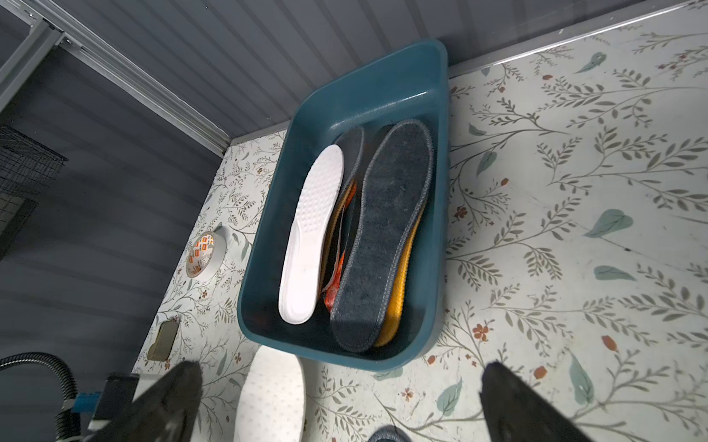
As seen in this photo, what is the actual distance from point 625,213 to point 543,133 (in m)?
0.102

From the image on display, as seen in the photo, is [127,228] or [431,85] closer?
[431,85]

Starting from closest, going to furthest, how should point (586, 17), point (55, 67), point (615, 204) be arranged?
point (615, 204), point (586, 17), point (55, 67)

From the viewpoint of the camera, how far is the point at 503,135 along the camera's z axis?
32.3 cm

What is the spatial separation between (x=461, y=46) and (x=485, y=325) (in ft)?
1.093

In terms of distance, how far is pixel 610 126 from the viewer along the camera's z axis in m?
0.269

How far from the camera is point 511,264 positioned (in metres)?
0.270

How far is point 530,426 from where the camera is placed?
0.245 feet

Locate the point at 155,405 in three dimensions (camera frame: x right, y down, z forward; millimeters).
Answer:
(-52, 45, 74)

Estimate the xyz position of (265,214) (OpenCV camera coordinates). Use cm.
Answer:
(-12.5, -0.9, 39.7)

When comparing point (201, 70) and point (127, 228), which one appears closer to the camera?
point (201, 70)

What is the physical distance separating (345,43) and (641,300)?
0.431 metres

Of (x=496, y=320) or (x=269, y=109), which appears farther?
(x=269, y=109)

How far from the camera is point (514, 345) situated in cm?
24.5

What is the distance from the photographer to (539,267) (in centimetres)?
25.7

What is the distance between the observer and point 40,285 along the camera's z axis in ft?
1.702

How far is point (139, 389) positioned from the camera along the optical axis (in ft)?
0.929

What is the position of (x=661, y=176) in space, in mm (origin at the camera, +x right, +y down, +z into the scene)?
(241, -33, 236)

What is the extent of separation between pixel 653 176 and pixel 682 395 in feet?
0.481

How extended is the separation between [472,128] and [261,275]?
316 mm

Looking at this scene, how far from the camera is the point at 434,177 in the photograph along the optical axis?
0.324 metres

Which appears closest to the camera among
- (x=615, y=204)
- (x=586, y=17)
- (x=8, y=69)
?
(x=615, y=204)

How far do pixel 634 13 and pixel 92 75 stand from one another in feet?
2.893
